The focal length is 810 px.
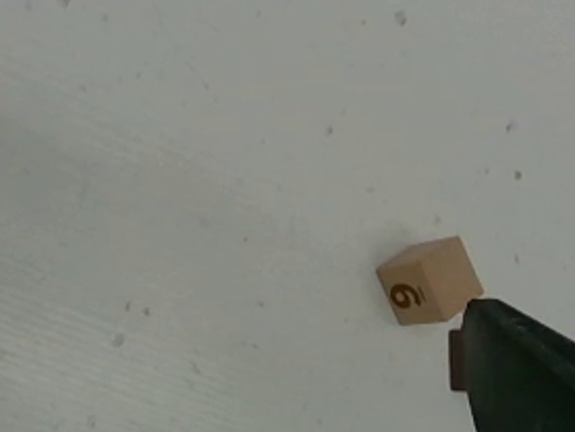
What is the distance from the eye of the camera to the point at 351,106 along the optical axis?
0.39 metres

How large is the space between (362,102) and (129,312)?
160mm

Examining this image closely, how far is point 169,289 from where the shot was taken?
0.32 meters

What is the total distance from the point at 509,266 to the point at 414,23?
5.41 inches

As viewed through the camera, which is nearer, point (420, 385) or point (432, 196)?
point (420, 385)

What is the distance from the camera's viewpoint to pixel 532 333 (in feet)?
0.40

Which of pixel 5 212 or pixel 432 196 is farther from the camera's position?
pixel 432 196

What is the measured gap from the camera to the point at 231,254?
338 mm

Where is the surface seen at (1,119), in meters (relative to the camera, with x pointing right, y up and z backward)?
(-0.106, 0.036, -0.294)

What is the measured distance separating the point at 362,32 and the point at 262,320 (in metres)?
0.16

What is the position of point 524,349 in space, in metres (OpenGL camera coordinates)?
(0.034, -0.020, -0.119)

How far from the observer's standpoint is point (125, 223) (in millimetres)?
314

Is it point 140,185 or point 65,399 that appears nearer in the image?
point 65,399

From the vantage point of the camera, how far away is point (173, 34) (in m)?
0.34

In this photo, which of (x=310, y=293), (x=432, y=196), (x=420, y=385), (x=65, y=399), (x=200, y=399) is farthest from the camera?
(x=432, y=196)

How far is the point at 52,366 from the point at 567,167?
32.3cm

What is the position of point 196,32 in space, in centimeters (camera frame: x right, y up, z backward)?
(-4.0, 7.9, -34.9)

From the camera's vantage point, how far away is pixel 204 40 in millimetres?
350

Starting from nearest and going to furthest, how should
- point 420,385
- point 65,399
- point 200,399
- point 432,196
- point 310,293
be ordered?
point 65,399, point 200,399, point 310,293, point 420,385, point 432,196

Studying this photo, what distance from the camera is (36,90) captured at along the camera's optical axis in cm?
30.3

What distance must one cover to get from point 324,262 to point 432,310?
53 mm

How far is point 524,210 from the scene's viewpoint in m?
0.45

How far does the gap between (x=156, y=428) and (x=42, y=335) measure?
5.7cm
